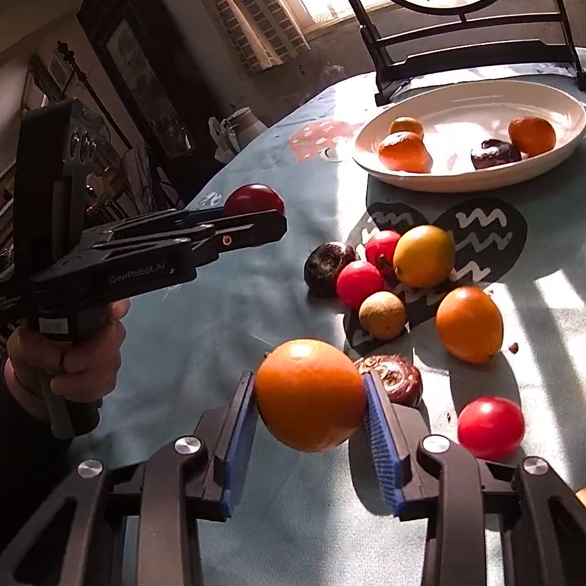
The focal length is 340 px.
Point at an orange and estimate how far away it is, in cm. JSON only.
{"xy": [306, 387], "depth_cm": 10.4}
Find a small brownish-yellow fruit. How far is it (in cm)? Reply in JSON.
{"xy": [383, 314], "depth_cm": 19.0}
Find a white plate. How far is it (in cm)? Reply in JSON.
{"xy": [460, 114], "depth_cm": 35.1}
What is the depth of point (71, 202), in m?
0.141
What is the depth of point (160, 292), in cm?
38.7
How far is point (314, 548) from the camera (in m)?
0.131
